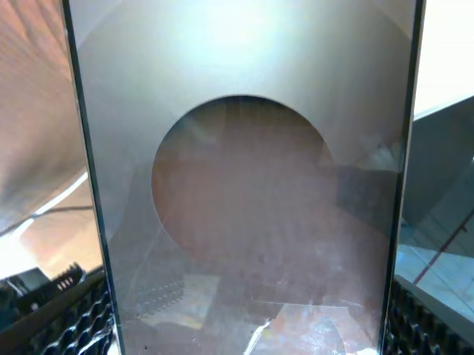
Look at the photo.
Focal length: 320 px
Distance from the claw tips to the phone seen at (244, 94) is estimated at 6 cm.
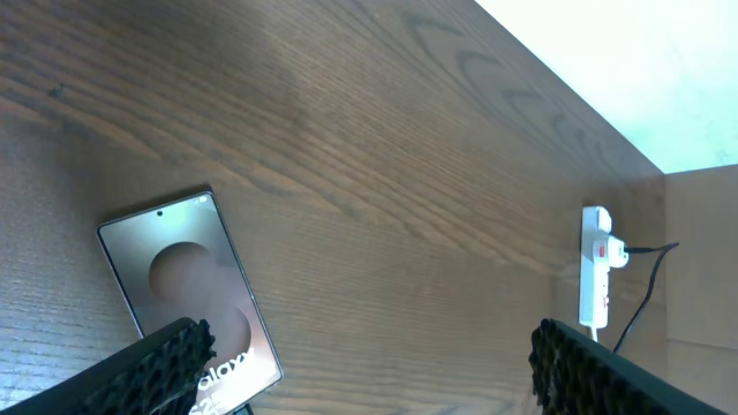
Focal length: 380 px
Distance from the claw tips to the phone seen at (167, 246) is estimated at 22 cm.
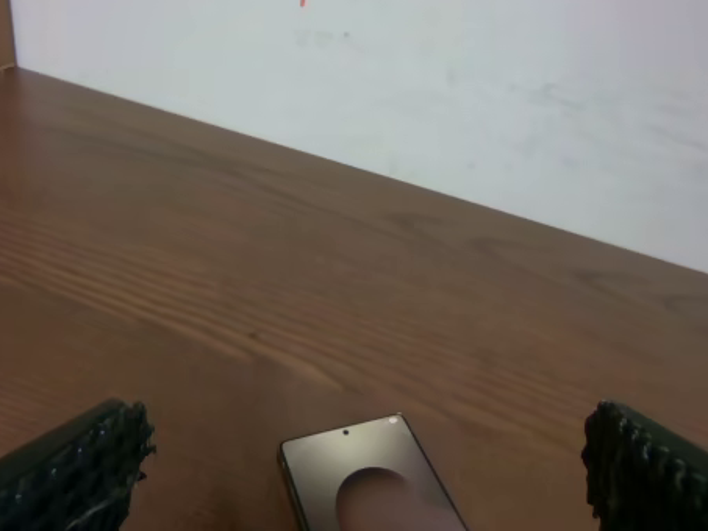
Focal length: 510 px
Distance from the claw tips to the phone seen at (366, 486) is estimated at 19 cm.
